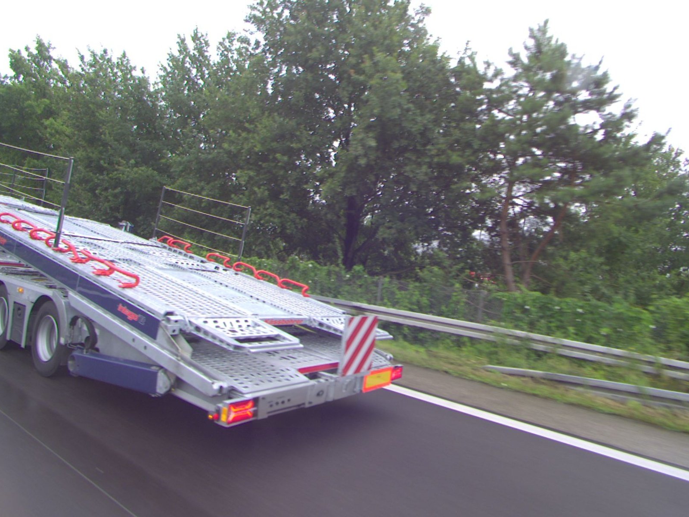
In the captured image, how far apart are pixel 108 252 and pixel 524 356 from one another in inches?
288

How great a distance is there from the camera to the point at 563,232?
1251 cm

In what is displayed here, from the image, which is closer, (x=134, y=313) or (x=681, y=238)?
(x=134, y=313)

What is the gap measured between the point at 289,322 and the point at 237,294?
1.09 m

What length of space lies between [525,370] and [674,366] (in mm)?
2682

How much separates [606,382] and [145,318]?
6758 millimetres

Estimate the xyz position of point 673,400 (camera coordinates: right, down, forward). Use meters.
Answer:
(5.02, 2.09, 6.12)

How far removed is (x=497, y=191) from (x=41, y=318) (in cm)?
960

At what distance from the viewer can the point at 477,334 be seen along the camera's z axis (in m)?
9.01

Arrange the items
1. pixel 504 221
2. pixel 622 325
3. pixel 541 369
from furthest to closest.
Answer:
pixel 504 221 → pixel 622 325 → pixel 541 369

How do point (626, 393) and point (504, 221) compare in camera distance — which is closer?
point (626, 393)

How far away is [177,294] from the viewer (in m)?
3.74

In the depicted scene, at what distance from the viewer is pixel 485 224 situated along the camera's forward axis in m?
13.8

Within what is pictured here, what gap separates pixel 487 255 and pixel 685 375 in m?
6.43

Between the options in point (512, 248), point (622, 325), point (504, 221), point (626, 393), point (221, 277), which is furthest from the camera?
point (512, 248)

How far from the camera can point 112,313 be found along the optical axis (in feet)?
12.5

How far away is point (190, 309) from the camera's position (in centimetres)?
329

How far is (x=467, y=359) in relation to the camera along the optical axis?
8.05 m

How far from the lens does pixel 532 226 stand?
1339 centimetres

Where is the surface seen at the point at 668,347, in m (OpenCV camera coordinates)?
(6.10, 1.62, 7.61)

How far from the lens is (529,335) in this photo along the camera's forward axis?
8452 millimetres

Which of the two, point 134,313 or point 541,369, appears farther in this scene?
point 541,369

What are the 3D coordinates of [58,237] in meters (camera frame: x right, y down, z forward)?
(-3.59, -0.25, 5.61)
